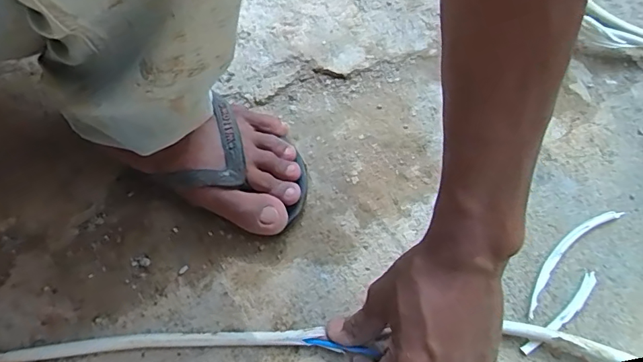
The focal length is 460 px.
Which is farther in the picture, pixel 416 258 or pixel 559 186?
pixel 559 186

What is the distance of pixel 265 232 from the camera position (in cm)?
39.7

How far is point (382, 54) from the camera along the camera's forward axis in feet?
1.687

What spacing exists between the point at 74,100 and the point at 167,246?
6.18 inches

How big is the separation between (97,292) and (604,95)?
534 millimetres

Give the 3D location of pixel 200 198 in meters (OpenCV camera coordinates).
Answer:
(-0.103, 0.015, 0.395)

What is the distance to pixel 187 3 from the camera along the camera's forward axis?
17.5 centimetres

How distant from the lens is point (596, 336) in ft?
1.196

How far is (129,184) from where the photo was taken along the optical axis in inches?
17.63

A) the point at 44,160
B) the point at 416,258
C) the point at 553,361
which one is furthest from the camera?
the point at 44,160

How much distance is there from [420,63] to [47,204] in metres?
0.400

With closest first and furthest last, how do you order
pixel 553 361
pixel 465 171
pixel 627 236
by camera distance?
1. pixel 465 171
2. pixel 553 361
3. pixel 627 236

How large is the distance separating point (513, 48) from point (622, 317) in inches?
10.79

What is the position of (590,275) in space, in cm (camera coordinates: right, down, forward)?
(23.0, 8.1, 39.0)

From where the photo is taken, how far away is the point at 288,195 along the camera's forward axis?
408 millimetres

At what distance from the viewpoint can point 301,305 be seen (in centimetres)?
38.9

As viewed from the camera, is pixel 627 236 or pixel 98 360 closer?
pixel 98 360

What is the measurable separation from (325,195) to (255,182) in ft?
0.229

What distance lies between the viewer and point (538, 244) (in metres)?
0.410

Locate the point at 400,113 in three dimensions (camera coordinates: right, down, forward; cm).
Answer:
(8.3, -7.1, 48.1)

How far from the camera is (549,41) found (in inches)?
9.13

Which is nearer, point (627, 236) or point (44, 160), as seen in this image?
point (627, 236)

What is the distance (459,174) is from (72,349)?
326 millimetres
